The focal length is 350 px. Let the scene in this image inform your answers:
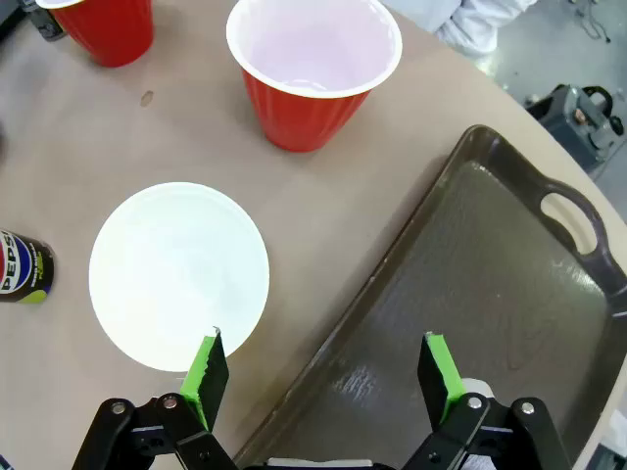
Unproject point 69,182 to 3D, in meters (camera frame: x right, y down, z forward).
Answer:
(-0.202, -0.050, 0.241)

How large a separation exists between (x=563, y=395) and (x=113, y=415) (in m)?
0.356

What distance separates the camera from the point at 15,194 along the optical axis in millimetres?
232

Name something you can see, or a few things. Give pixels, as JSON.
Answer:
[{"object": "bowl", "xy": [179, 274]}]

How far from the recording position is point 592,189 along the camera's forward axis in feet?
0.989

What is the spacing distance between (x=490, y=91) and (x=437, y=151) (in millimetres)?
105

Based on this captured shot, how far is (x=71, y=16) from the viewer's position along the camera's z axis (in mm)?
167

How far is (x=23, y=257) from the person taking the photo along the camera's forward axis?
0.603 feet

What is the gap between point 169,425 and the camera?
8.1 centimetres

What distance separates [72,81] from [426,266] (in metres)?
0.355

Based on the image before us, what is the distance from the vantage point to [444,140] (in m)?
0.284

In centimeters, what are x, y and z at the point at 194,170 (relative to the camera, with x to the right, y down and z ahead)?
(-9.1, -5.5, 25.4)

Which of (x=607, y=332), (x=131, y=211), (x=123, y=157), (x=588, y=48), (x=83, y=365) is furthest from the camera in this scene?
(x=588, y=48)

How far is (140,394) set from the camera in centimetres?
22.3

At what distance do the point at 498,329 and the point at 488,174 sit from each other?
5.20 inches

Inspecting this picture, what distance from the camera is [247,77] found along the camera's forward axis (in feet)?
0.566

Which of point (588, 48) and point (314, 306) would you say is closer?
point (314, 306)

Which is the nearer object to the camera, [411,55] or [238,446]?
[238,446]
